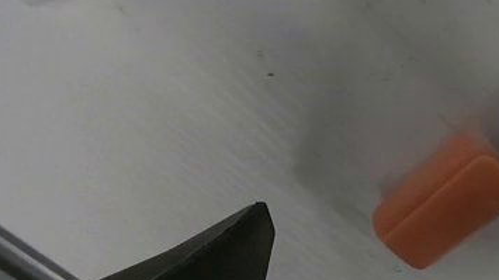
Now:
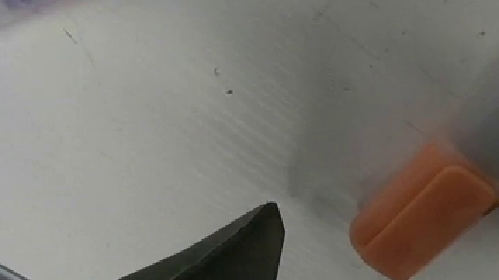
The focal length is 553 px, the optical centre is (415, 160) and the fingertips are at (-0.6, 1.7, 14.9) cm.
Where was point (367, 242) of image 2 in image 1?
[391, 228]
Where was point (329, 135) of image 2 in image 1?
[361, 123]
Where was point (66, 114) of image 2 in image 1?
[105, 85]
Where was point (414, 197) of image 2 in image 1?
[442, 185]
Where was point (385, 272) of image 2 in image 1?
[407, 258]
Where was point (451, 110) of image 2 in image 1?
[484, 104]
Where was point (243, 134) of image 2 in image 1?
[278, 116]
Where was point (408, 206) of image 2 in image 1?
[436, 193]
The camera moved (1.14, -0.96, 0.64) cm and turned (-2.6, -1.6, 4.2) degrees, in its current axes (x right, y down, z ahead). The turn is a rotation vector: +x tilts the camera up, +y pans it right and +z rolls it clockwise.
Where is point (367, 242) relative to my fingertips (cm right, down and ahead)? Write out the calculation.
In image 1: (391, 228)
Lens distortion: small
Without the rotation = (391, 228) rotated by (2.6, 1.6, -4.2) degrees = (411, 204)
Shift in x = 411 - 367 = 44 px
Pixels from centre = 411 - 415 = -4 px
Depth = (focal length * move right - pixels from centre * move ahead) / shift = (553 * 1.14 - (-4) * 0.64) / 44 = (630.42 - (-2.56)) / 44 = 632.98 / 44 = 14.4 cm
Right of the camera = (x - centre x) * depth / focal length = (367 - 415) * 14.4 / 553 = -1.2 cm
Down from the camera = (y - centre y) * depth / focal length = (242 - 160) * 14.4 / 553 = 2.1 cm
From the fingertips = (right, down, depth) - fingertips = (-1.2, 2.1, 14.4) - (-0.6, 1.7, 14.9) = (-0.6, 0.4, -0.5) cm
Between the fingers? yes
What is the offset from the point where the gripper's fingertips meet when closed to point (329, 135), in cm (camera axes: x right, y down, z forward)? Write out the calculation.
In image 1: (361, 123)
Lens distortion: small
Without the rotation = (361, 123) rotated by (2.6, 1.6, -4.2) degrees = (373, 101)
Shift in x = 373 - 329 = 44 px
Pixels from centre = 373 - 415 = -42 px
Depth = (focal length * move right - pixels from centre * move ahead) / shift = (553 * 1.14 - (-42) * 0.64) / 44 = (630.42 - (-26.88)) / 44 = 657.3 / 44 = 14.9 cm
Right of the camera = (x - centre x) * depth / focal length = (329 - 415) * 14.9 / 553 = -2.3 cm
Down from the camera = (y - centre y) * depth / focal length = (135 - 160) * 14.9 / 553 = -0.7 cm
From the fingertips = (right, down, depth) - fingertips = (-2.3, -0.7, 14.9) - (-0.6, 1.7, 14.9) = (-1.7, -2.4, 0.0) cm
Between the fingers? no
